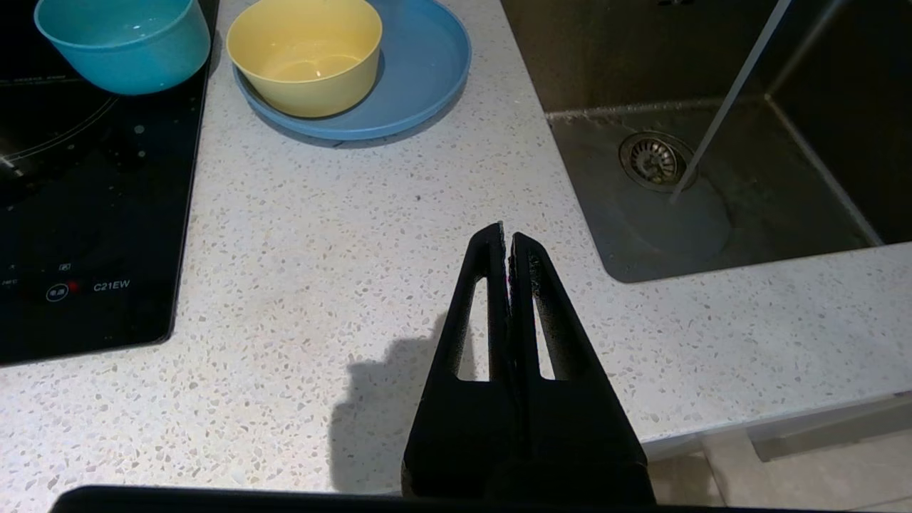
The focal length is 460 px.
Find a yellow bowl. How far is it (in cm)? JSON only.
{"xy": [306, 53], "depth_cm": 39.5}
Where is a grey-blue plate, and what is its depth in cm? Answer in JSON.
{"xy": [428, 63], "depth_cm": 40.2}
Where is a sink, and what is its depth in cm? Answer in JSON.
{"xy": [712, 228], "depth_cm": 59.4}
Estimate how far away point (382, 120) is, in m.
0.370
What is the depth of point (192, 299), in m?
0.291
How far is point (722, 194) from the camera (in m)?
0.622
